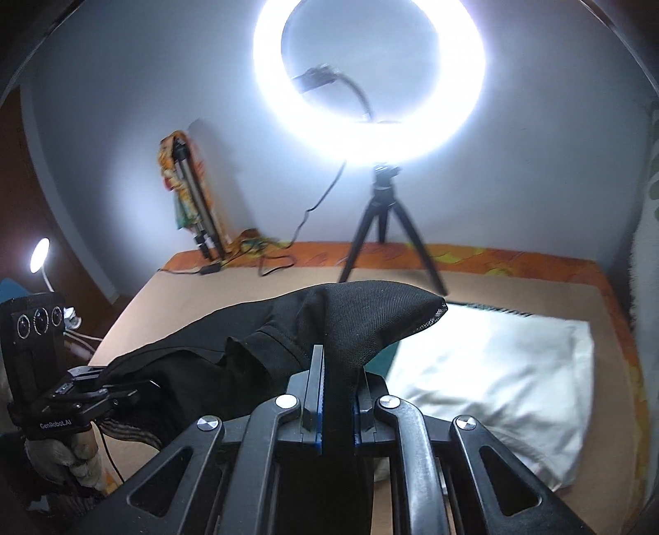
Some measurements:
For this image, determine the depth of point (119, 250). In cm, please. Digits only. 93.3
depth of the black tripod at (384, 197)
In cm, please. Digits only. 31.5
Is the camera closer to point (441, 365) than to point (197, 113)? Yes.
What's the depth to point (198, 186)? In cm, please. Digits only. 47.0
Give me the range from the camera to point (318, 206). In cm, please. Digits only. 47.2
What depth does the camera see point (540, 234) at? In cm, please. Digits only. 34.8
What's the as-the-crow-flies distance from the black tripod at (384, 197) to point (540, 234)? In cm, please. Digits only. 32.4
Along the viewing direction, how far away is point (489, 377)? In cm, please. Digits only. 19.2
